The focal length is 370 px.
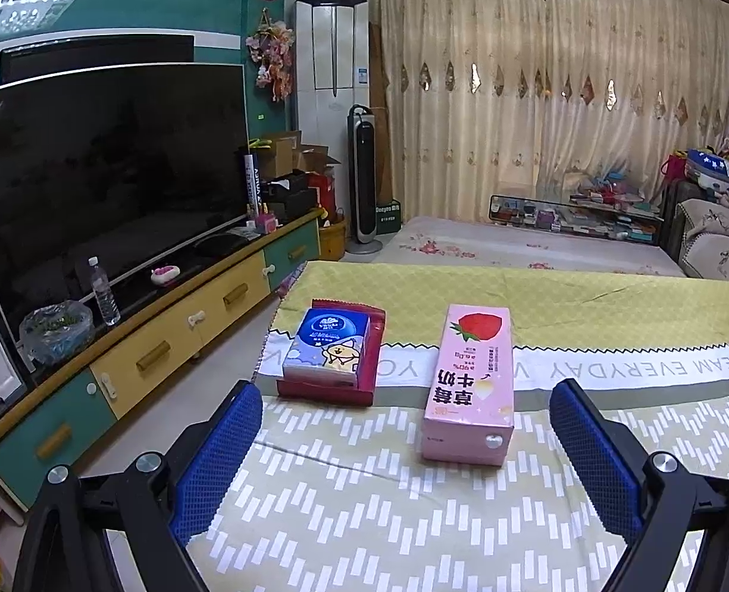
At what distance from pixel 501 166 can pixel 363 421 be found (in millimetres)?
2795

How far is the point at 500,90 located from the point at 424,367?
2743 mm

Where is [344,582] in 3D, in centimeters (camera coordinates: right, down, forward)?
(-1.4, 13.8, 13.7)

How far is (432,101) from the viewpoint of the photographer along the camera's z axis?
2478mm

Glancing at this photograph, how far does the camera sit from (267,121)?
2.216 metres

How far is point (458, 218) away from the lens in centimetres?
278.8

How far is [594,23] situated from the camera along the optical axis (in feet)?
5.577

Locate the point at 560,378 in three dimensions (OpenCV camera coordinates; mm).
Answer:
(152, 66, 252)

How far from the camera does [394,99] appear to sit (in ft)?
8.391

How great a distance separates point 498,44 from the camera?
2.109 m

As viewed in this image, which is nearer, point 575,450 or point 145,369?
point 575,450

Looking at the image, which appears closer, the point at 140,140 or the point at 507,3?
the point at 140,140

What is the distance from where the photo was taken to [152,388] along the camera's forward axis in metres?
1.169

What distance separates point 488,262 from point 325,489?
1.765m

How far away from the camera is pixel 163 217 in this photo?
145.4 centimetres

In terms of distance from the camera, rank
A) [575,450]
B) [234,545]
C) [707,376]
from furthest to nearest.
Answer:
[707,376] → [234,545] → [575,450]

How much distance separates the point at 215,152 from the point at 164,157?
0.329m

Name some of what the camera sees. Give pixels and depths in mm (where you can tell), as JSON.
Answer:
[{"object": "yellow-green patterned cloth", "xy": [464, 549], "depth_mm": 148}, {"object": "water bottle", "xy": [102, 289]}, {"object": "TV cabinet", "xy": [166, 334], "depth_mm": 1222}, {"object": "red box", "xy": [366, 370], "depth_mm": 269}, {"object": "blue tissue pack", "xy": [327, 349], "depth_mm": 260}, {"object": "pink strawberry milk carton", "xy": [471, 386], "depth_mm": 206}]
